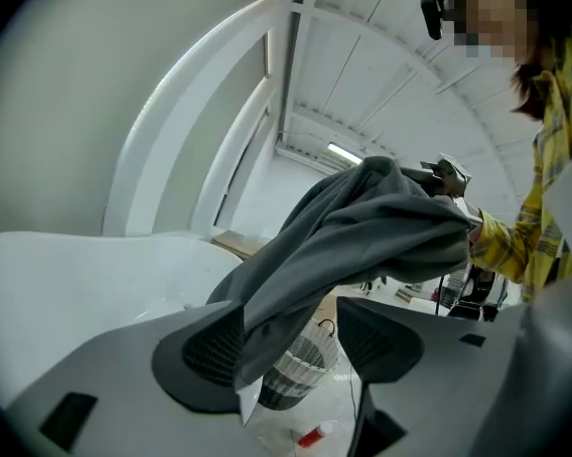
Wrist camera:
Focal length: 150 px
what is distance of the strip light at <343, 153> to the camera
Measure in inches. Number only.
102.3

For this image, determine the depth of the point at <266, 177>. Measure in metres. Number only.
3.642

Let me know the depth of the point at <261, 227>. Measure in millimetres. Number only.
3684

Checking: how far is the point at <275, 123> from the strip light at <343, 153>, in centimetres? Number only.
138.7

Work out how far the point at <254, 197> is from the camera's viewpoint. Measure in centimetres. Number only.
350.3

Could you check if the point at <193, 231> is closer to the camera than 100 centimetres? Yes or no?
No

